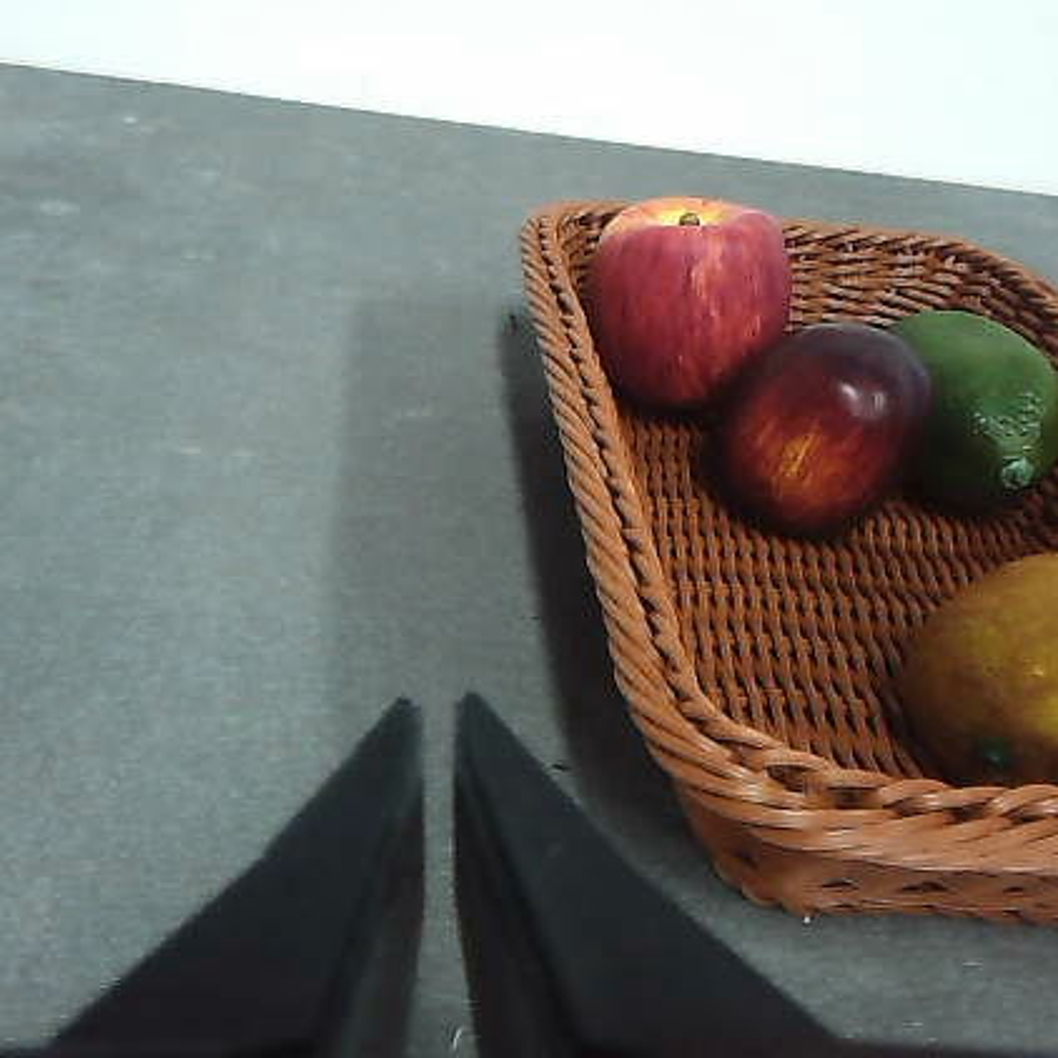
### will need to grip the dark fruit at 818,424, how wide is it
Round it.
7 centimeters

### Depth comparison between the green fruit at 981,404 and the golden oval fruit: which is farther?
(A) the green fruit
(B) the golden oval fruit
(A)

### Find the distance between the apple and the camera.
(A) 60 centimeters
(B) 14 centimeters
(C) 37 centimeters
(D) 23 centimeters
(C)

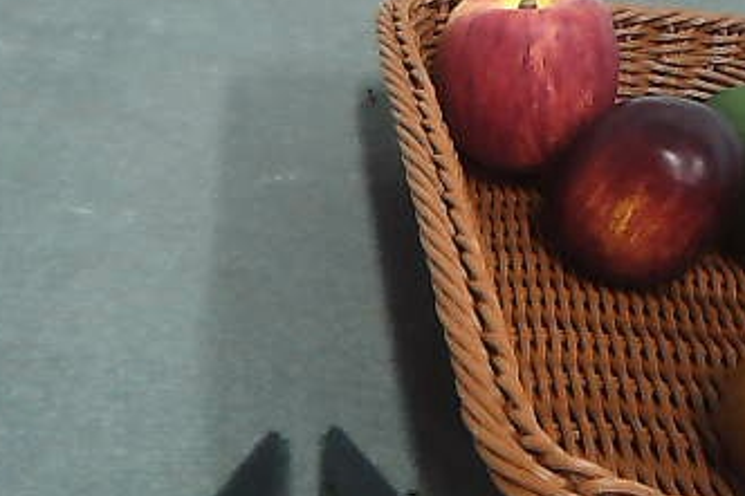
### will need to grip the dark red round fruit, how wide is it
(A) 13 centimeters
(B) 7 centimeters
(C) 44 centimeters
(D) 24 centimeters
(B)

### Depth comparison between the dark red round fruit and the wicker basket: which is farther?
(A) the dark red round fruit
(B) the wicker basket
(A)

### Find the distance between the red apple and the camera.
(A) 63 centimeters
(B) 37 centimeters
(B)

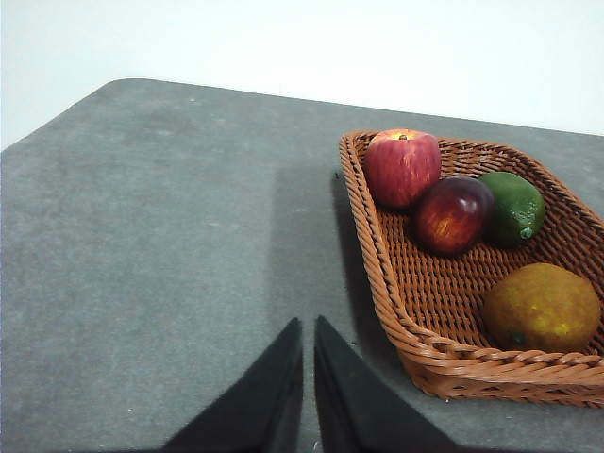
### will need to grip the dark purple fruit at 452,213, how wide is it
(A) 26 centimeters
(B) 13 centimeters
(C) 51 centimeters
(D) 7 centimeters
(D)

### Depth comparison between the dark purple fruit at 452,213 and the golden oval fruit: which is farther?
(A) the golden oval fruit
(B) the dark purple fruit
(B)

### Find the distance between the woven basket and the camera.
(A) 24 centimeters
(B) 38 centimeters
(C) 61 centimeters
(A)

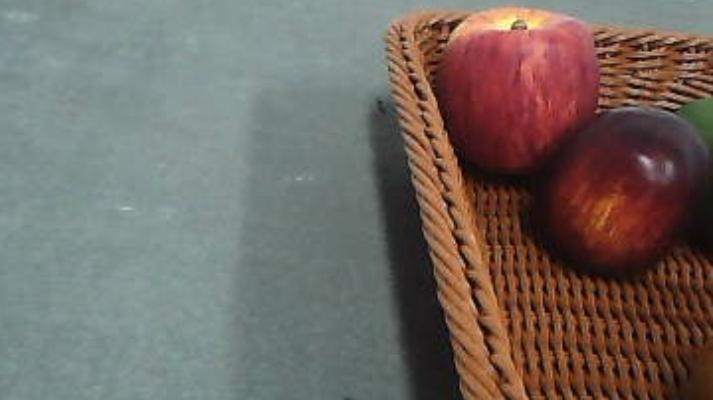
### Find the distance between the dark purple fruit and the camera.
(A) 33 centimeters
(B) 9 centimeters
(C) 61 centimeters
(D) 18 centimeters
(A)

